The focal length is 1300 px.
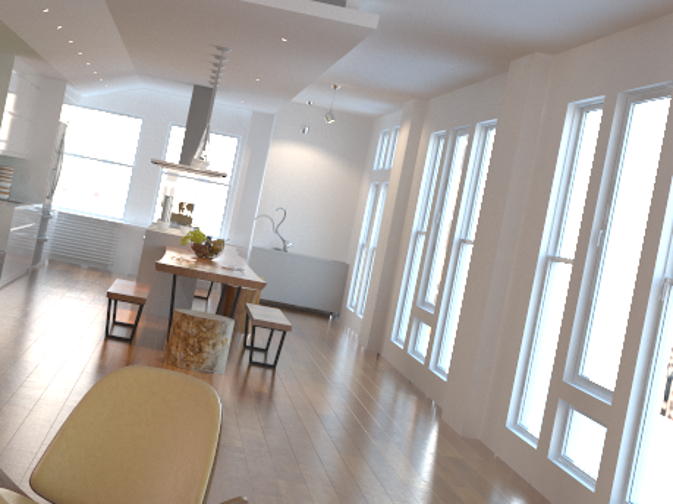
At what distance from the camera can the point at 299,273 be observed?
56.2 ft

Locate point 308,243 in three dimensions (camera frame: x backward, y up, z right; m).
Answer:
(-17.54, 0.11, -0.38)

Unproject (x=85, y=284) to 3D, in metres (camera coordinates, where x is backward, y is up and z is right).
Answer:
(-14.85, -0.38, -2.87)

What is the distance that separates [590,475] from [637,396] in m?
0.72

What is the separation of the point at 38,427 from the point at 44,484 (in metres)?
2.66

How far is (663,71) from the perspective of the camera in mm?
6758

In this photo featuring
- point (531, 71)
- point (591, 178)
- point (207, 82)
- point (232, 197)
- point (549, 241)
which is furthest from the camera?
point (232, 197)

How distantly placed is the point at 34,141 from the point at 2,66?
2577 millimetres

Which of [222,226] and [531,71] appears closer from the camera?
[531,71]

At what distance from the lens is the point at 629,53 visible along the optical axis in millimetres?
7353

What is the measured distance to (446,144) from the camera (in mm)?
12181

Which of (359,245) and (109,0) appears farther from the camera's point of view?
(359,245)

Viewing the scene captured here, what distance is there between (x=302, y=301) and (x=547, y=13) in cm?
1003

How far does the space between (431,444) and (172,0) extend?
3.38 meters

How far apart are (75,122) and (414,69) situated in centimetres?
712

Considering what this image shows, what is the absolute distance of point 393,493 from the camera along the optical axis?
263 inches

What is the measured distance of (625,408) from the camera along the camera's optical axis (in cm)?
643

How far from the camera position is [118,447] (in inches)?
159

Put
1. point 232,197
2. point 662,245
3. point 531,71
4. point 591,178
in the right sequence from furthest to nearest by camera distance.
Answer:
1. point 232,197
2. point 531,71
3. point 591,178
4. point 662,245

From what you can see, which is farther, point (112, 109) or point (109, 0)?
point (112, 109)

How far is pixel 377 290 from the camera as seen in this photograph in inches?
541

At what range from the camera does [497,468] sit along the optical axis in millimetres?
8052

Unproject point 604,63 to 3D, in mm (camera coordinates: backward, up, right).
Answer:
(-7779, 1129, 1605)
